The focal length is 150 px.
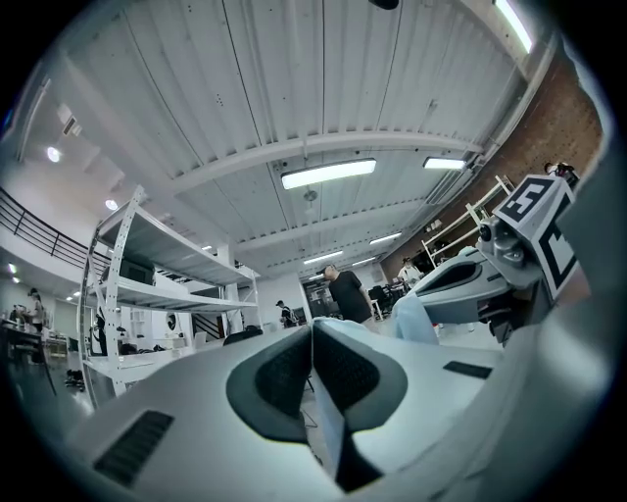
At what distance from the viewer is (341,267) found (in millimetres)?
4873

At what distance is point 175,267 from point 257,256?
2.654 metres

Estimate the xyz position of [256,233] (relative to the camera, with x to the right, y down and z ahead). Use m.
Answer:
(-1.187, -0.297, 2.993)

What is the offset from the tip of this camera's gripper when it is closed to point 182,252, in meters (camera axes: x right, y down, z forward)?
(-1.113, -0.015, 0.913)

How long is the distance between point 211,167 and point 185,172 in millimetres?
393

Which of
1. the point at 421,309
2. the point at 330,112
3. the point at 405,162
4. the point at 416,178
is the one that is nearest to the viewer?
the point at 421,309

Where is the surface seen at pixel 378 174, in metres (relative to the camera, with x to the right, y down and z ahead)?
(1.133, -1.273, 2.270)

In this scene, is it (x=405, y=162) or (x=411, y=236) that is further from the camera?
(x=411, y=236)

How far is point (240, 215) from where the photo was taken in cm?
235.2

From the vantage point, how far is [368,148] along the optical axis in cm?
176.1

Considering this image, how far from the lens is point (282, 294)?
521.5cm

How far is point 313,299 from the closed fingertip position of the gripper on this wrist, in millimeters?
5452

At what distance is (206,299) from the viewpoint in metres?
1.025

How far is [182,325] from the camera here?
2869 mm

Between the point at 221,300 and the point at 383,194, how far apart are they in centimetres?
330.0

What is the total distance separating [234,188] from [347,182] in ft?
5.712

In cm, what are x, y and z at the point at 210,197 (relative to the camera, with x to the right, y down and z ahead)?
(-145.4, -71.6, 180.0)

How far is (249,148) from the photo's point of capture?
4.615 ft

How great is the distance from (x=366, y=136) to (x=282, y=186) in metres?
1.315

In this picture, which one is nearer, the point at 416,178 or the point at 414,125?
the point at 414,125

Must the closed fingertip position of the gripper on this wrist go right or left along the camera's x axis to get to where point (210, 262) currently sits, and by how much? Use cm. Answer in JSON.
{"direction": "left", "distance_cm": 104.2}

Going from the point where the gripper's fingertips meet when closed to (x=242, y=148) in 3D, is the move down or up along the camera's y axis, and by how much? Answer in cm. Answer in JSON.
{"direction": "up", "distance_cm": 116.3}

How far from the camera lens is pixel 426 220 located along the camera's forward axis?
157.09 inches

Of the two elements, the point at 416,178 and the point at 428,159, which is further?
the point at 416,178

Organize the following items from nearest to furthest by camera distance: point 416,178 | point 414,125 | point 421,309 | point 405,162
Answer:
1. point 421,309
2. point 414,125
3. point 405,162
4. point 416,178

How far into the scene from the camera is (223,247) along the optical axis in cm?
251.7

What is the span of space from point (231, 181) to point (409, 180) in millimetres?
3223
